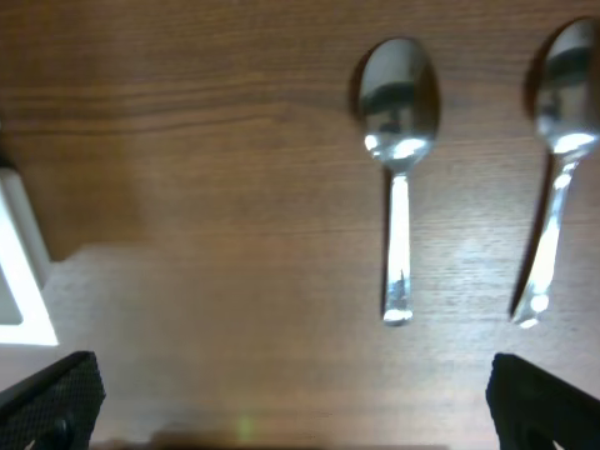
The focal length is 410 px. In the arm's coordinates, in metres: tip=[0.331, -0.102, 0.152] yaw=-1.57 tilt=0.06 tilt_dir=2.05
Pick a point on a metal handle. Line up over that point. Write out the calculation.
Metal handle: at (534, 300)
Going straight down, the gripper lands at: (305, 162)
Offset right in the image: about 0.156 m
Offset up in the image: about -0.092 m
Image right, in the arm's axes = (cos(yaw), sin(yaw)) = (cos(-1.57), sin(-1.57)) = (0.001, -1.000)
Image up, in the arm's axes = (-sin(yaw), cos(yaw)) = (1.000, 0.001)
Move = offset right * image right + offset up * image up = 0.156 * (0.001, -1.000) + (-0.092) * (1.000, 0.001) = (-0.092, -0.156) m
Goal = tip + move = (0.331, -0.102) + (-0.092, -0.156) = (0.239, -0.258) m
Length of the move = sqrt((-0.092)^2 + (-0.156)^2) = 0.181 m
Already lined up (within 0.02 m)? 0.181 >= 0.02, so no
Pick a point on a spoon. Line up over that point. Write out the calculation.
Spoon: at (581, 89)
Going straight down, the gripper lands at: (305, 162)
Offset right in the image: about 0.139 m
Offset up in the image: about 0.045 m
Image right, in the arm's axes = (cos(yaw), sin(yaw)) = (cos(-1.57), sin(-1.57)) = (0.001, -1.000)
Image up, in the arm's axes = (-sin(yaw), cos(yaw)) = (1.000, 0.001)
Move = offset right * image right + offset up * image up = 0.139 * (0.001, -1.000) + 0.045 * (1.000, 0.001) = (0.045, -0.139) m
Goal = tip + move = (0.331, -0.102) + (0.045, -0.139) = (0.376, -0.241) m
Length of the move = sqrt(0.045^2 + (-0.139)^2) = 0.146 m
Already lined up (within 0.02 m)? 0.146 >= 0.02, so no
